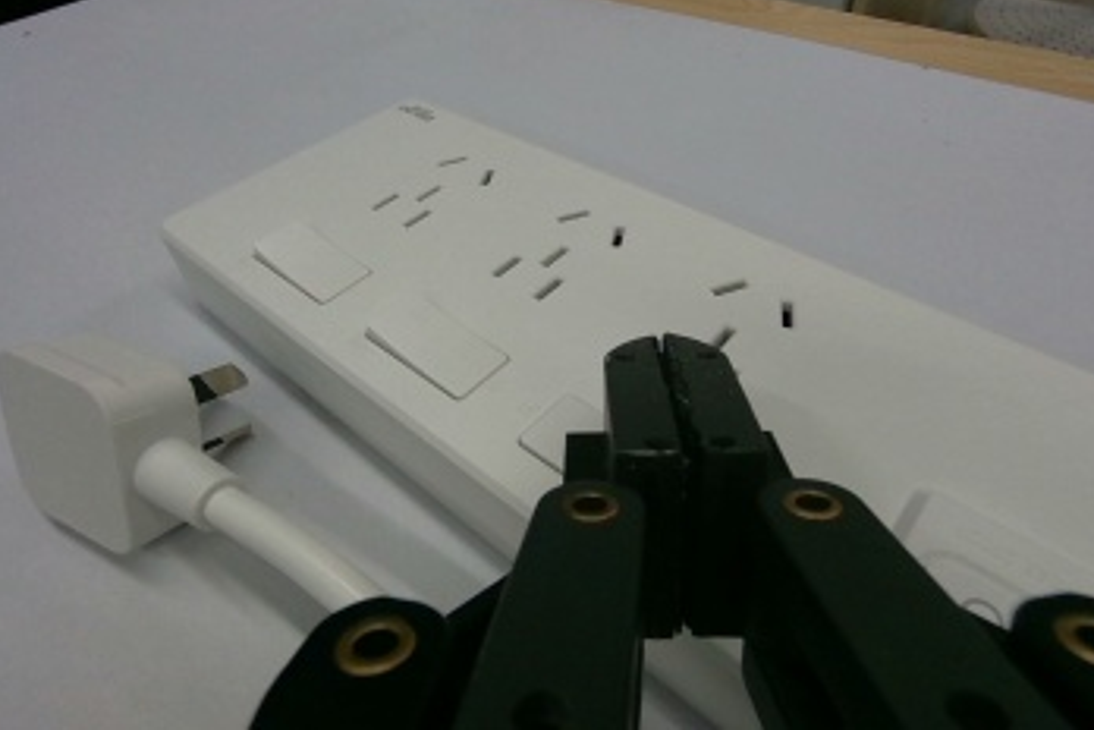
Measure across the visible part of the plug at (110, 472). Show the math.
Actual size ≈ 3.7 cm
Endpoints: (103, 544), (123, 347)
Size in the image = √((123 − 103)² + (544 − 347)²) = 198 px
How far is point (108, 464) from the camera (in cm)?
11.7
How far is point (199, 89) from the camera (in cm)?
28.4
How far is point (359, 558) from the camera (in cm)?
13.1
